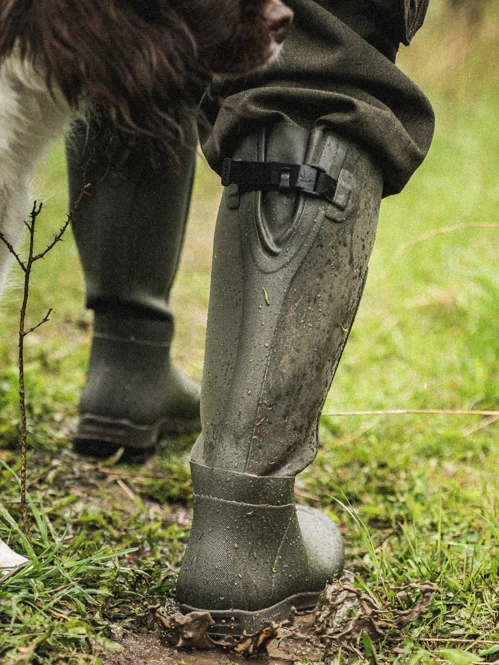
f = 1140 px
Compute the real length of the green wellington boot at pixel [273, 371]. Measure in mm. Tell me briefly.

Around 388 mm long.

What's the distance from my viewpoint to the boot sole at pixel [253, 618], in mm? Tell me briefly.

About 868 mm from the camera.

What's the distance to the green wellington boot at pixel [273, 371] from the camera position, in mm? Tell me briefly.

About 874 mm.

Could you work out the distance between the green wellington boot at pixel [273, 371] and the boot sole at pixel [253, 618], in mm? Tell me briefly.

Close to 188 mm.

